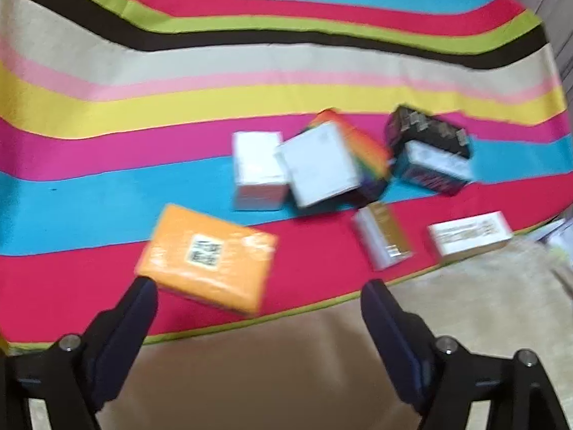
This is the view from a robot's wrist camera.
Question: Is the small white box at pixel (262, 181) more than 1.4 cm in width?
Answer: yes

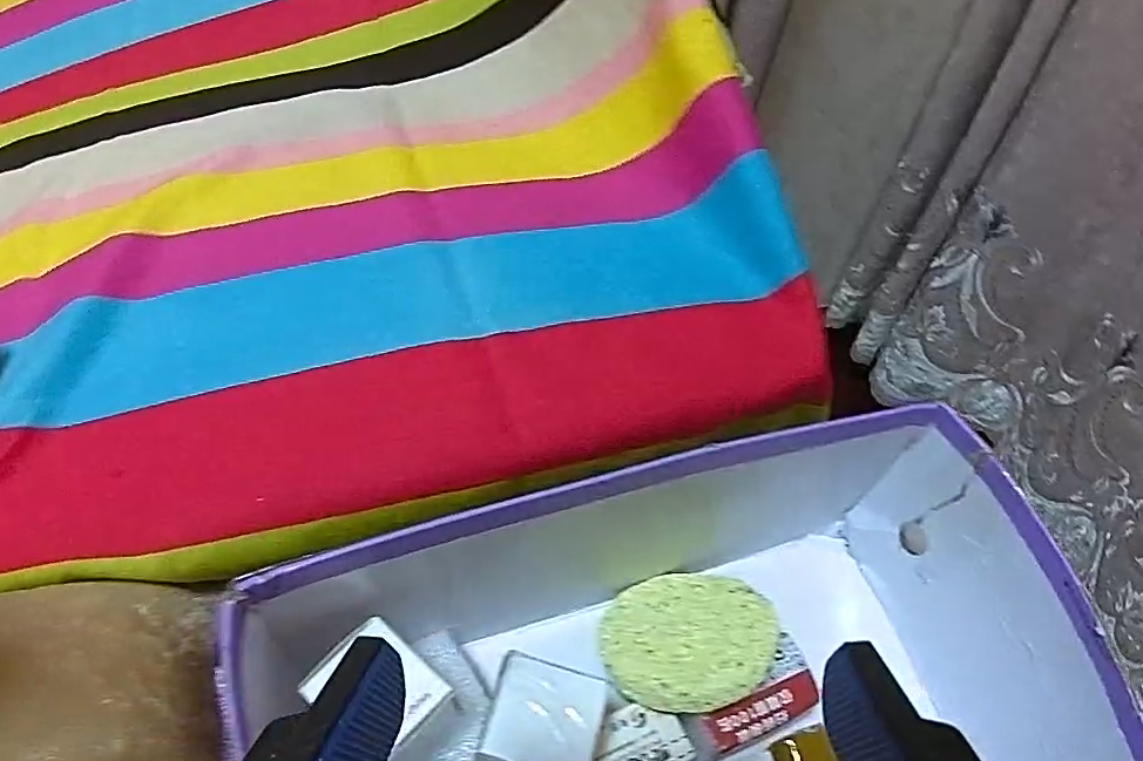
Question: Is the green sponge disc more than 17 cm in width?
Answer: no

